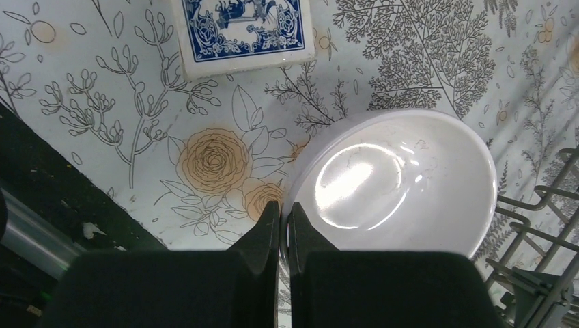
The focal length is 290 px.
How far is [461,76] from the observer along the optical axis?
0.668ft

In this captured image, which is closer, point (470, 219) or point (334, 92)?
point (470, 219)

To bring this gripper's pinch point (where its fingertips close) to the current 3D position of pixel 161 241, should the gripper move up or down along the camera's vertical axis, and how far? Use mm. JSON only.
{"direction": "down", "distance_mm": 24}

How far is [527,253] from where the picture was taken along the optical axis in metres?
0.28

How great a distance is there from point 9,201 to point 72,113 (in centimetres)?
6.1

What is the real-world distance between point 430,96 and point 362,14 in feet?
0.24

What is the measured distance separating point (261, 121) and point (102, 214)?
0.334 feet

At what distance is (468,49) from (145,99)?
0.21m

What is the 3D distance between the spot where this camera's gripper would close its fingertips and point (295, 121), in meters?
0.05

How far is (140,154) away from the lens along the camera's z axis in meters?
0.15

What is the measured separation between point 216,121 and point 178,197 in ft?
0.16

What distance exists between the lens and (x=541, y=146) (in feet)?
0.81

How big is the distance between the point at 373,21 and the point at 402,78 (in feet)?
0.13

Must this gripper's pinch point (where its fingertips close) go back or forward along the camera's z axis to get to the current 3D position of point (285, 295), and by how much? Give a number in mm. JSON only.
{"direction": "back", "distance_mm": 29}

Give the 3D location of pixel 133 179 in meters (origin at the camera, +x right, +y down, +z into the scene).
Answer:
(-0.085, 0.007, 0.157)

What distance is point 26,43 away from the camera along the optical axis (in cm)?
13.0

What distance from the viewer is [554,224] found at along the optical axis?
0.28 metres

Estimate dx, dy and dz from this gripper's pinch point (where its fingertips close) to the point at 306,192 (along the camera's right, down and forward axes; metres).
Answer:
(0.011, -0.005, 0.017)

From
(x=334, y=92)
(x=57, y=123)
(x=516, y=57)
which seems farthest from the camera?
(x=516, y=57)

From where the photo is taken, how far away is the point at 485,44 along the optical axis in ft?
0.67

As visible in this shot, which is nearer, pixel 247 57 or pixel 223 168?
pixel 247 57

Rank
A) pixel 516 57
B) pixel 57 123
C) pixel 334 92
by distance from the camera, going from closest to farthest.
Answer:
pixel 57 123
pixel 334 92
pixel 516 57

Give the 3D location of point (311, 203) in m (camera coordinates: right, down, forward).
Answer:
(0.012, 0.021, 0.171)

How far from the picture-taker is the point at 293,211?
0.400 ft

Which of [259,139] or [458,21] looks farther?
[458,21]

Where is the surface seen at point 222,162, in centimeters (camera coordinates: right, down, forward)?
(-3.9, -0.3, 16.9)

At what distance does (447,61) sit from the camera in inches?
7.76
